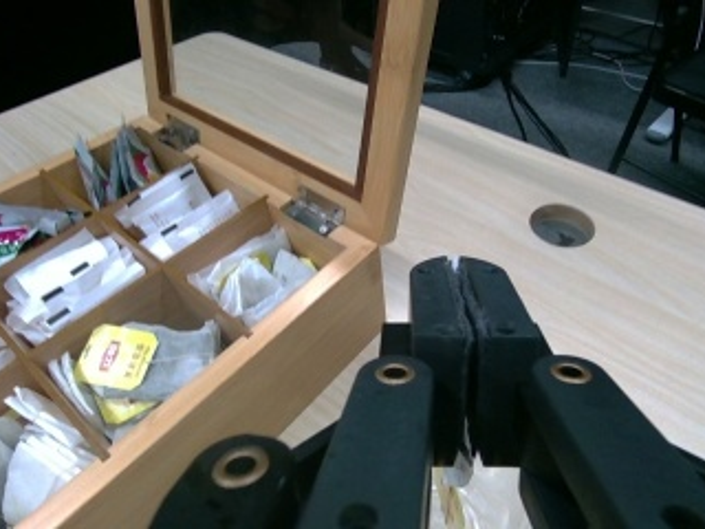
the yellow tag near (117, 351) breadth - 3.1 cm
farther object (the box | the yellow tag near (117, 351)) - The box
